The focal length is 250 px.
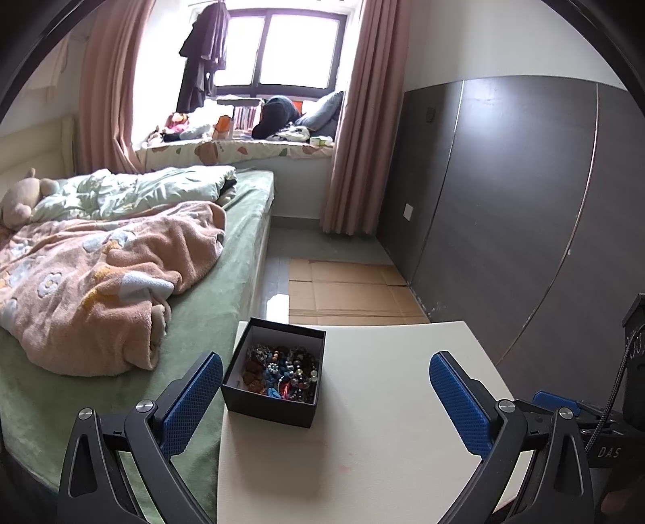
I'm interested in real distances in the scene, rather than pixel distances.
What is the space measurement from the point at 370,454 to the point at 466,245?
3.016 ft

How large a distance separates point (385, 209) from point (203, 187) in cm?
135.1

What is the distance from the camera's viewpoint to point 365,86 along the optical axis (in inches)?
46.76

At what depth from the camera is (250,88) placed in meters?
1.888

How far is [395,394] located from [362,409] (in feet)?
0.184

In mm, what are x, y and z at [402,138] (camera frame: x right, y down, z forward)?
(534, -962, 1432)

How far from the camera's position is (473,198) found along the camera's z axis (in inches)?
33.32

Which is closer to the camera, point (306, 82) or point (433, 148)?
point (433, 148)

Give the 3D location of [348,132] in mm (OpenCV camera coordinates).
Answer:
(149, -931, 1362)

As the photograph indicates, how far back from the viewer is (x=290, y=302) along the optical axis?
3.777ft

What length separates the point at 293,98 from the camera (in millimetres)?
2005

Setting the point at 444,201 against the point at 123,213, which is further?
the point at 444,201

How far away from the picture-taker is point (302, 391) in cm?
27.1

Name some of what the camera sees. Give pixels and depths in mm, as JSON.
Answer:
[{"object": "box", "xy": [274, 372], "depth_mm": 278}]

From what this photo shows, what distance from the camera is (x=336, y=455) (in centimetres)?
23.1

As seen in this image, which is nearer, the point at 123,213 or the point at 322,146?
the point at 123,213

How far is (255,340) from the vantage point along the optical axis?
0.334 m

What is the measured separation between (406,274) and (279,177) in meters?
1.074
